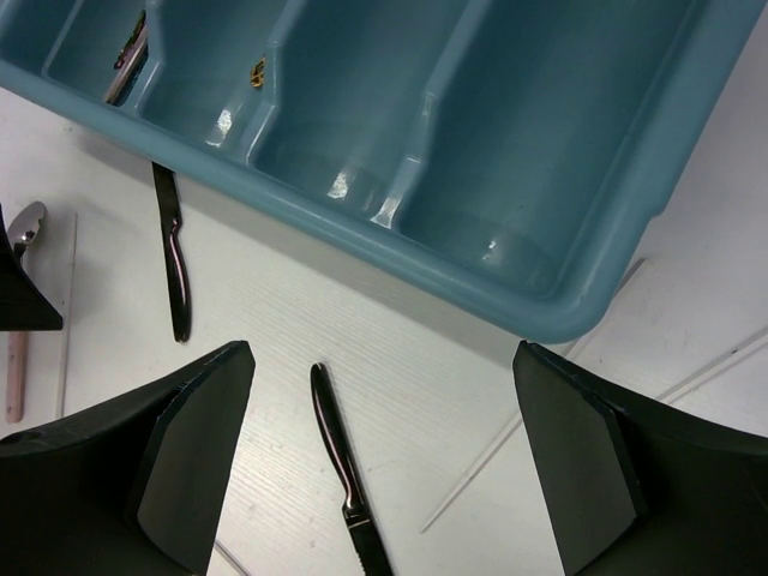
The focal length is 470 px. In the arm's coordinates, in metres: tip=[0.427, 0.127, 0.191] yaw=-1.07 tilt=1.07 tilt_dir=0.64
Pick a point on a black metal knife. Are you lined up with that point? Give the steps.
Black metal knife: pixel (355, 510)
Spot straight below the gripper: (453, 367)
Error right in the picture ≈ -0.070 m
Error up in the picture ≈ -0.097 m
Picture right, in the arm's axes = (cos(yaw), sin(yaw)) = (cos(-1.07), sin(-1.07)) = (0.480, -0.877)
Picture up, in the arm's axes = (-sin(yaw), cos(yaw)) = (0.877, 0.480)
Move = error right * picture right + error up * picture up = -0.070 * (0.480, -0.877) + (-0.097) * (0.877, 0.480) = (-0.119, 0.015) m
Goal = tip + move = (0.427, 0.127) + (-0.119, 0.015) = (0.308, 0.142) m
Length of the move = sqrt((-0.119)^2 + 0.015^2) = 0.120 m
Lined up (within 0.02 m)? 0.120 >= 0.02, so no
